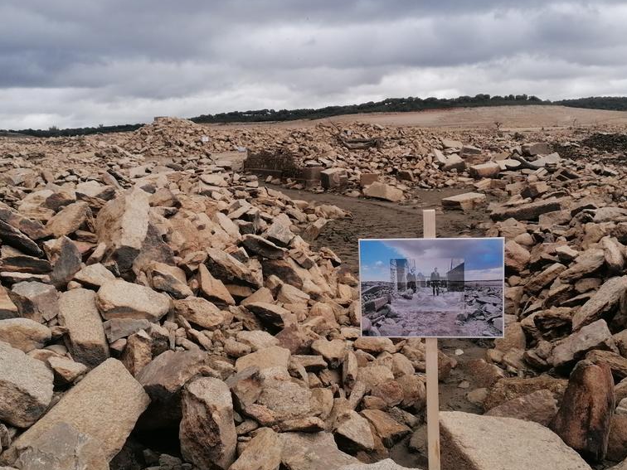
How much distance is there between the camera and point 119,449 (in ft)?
12.0

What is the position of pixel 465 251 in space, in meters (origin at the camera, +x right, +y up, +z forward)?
(0.99, -0.11, 3.62)

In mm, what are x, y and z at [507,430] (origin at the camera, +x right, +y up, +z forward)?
(1358, -1364, 3883)

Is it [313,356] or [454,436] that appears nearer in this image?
[454,436]

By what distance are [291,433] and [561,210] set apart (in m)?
9.11

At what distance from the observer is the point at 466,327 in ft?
11.8

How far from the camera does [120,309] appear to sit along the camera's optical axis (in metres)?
4.84

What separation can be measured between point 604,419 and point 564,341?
1.62 m

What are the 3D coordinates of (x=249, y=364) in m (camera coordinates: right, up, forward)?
(-0.53, -1.07, 4.75)

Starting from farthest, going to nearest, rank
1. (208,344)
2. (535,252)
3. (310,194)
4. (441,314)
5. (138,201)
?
1. (310,194)
2. (535,252)
3. (138,201)
4. (208,344)
5. (441,314)

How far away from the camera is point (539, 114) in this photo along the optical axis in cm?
5253

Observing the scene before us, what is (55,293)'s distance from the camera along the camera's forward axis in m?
4.75

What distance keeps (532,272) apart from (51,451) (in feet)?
22.2

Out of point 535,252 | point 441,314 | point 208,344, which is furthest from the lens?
point 535,252

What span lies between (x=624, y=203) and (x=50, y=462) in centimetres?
1049

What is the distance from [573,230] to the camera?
9319 mm

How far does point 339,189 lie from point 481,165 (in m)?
4.70

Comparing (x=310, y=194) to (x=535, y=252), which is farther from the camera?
(x=310, y=194)

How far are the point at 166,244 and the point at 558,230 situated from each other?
271 inches

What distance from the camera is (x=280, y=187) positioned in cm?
1773

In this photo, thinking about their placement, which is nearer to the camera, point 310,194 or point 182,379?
point 182,379

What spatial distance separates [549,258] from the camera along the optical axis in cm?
782

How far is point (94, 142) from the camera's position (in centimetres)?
2520
